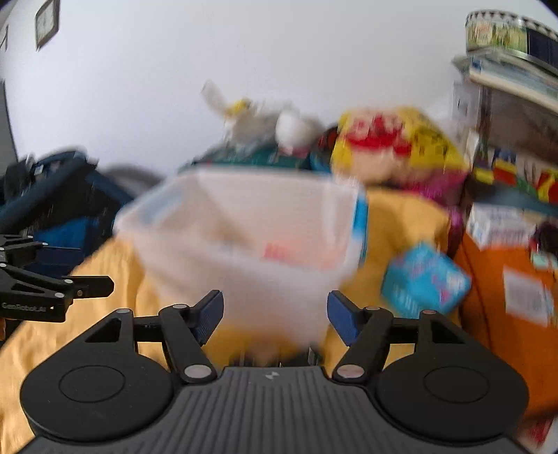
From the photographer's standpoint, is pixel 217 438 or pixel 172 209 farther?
pixel 172 209

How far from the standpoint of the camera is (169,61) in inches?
25.12

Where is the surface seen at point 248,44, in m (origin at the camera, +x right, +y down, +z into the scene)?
(-0.078, -0.505, 0.560)

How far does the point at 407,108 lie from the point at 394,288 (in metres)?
0.38

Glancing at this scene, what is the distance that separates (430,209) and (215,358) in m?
0.36

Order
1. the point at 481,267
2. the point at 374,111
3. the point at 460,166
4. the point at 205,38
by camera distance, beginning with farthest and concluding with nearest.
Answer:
the point at 205,38
the point at 374,111
the point at 460,166
the point at 481,267

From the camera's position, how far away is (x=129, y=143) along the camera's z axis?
2.879 feet

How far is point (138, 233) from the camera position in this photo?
24.4 centimetres

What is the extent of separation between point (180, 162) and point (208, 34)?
0.46m

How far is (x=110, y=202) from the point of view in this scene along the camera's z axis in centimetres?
80.5

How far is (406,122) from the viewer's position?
0.40 m

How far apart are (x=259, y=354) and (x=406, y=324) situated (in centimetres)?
20.7

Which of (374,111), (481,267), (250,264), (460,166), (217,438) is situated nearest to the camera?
(217,438)

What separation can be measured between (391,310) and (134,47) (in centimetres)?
103.3

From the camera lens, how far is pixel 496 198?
0.34 metres

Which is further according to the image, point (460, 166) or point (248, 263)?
point (460, 166)

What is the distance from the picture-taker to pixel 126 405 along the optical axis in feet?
0.13

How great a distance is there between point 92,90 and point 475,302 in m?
1.34

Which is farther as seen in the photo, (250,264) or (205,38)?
(205,38)

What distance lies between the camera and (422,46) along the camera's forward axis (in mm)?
424

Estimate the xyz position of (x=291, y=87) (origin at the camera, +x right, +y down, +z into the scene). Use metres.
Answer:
(0.036, -0.380, 0.603)

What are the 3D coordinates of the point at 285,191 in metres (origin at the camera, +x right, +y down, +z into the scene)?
(0.012, -0.058, 0.360)

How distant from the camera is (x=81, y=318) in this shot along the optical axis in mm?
297
